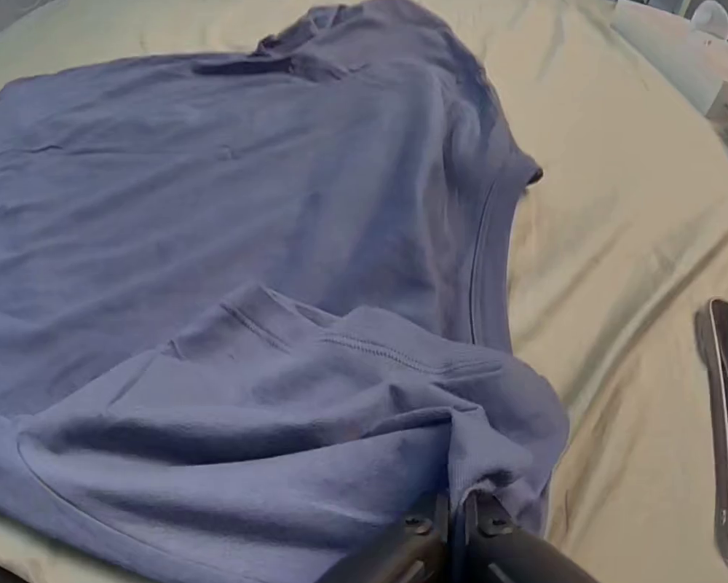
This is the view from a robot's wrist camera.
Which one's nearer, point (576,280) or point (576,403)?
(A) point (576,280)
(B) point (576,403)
B
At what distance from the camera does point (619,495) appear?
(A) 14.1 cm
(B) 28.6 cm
A
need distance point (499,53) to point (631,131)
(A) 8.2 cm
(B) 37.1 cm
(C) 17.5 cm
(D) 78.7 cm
C
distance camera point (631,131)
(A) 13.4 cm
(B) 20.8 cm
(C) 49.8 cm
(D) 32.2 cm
D
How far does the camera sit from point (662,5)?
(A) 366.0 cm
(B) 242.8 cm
B
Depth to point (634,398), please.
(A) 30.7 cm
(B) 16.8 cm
B
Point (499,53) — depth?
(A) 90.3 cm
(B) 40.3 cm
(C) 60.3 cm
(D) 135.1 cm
B
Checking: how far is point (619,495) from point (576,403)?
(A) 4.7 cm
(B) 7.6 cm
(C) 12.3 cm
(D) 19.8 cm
A
